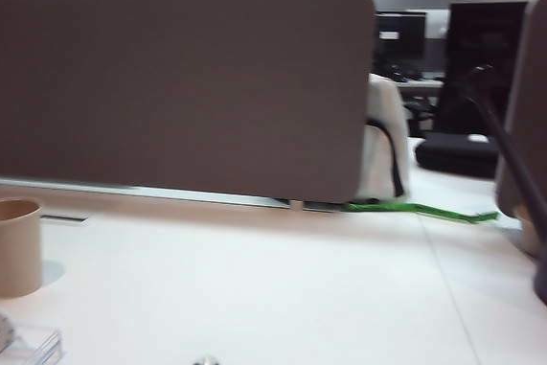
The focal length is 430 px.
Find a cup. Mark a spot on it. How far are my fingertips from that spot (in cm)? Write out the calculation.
Where the fingertips would meet: at (206, 364), depth ~ 9.6 cm
Cup: at (4, 225), depth ~ 44.1 cm
Ahead = object depth - fingertip depth = 44.1 - 9.6 = 34.5 cm
Right of the fingertips ~ -23.6 cm
Down from the fingertips ~ -0.6 cm
Total distance = sqrt(ahead**2 + right**2 + down**2) = sqrt(34.5**2 + (-23.6)**2 + (-0.6)**2) = 41.8 cm
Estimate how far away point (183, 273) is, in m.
0.53
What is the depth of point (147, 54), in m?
0.69
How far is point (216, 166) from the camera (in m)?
0.73
